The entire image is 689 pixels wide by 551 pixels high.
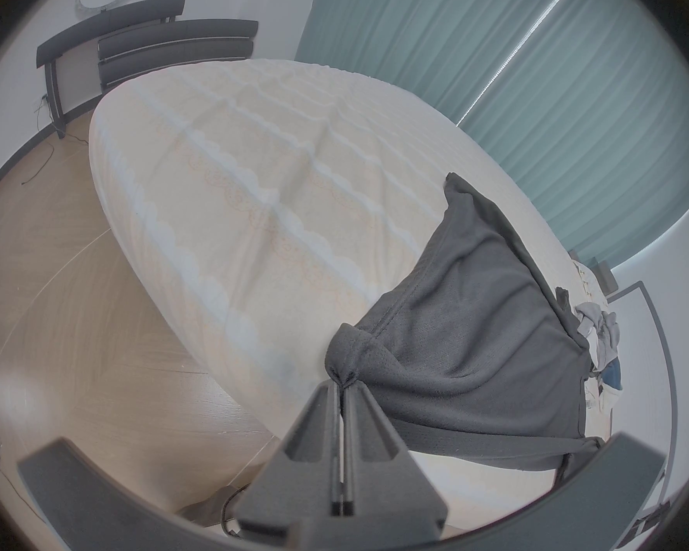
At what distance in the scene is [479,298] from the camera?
16.9 cm

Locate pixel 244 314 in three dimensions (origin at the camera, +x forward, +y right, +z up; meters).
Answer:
(0.104, -0.056, -0.021)

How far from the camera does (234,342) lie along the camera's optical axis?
0.10m

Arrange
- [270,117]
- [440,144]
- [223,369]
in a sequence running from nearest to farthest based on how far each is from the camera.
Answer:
[223,369] → [270,117] → [440,144]

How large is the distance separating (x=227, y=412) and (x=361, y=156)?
0.56 m

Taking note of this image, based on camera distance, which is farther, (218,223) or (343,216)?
(343,216)

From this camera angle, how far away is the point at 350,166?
203mm

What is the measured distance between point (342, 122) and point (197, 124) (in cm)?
19.6

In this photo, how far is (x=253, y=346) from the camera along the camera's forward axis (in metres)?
0.10

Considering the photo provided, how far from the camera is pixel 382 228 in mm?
175

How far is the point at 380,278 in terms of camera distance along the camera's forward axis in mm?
147

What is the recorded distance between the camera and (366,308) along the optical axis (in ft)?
0.43

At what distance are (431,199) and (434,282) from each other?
146 millimetres

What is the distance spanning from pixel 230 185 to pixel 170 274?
0.255ft

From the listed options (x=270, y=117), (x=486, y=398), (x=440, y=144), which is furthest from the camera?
(x=440, y=144)

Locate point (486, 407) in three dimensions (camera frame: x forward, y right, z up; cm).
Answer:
(13.1, 12.3, -11.3)

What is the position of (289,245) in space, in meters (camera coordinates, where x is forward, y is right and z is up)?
(0.131, -0.037, 0.020)

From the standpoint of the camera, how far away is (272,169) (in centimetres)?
15.5

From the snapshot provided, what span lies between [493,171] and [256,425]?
3.728 feet

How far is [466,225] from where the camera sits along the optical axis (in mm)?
215

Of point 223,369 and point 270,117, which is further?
point 270,117

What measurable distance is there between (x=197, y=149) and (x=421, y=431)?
288mm
